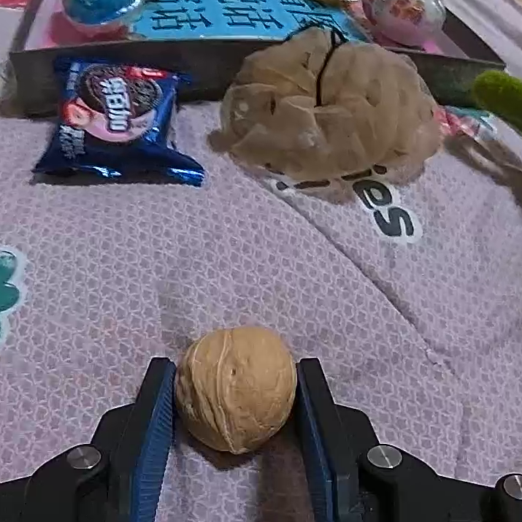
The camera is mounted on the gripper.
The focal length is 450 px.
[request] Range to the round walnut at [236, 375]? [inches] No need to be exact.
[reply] Approximately 4 inches.
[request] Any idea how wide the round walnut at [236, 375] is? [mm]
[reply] Looks like 29 millimetres.
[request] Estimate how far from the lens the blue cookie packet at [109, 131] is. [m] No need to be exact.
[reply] That's 0.17 metres.
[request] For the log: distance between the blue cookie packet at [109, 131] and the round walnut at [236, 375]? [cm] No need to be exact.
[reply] Around 12 centimetres.
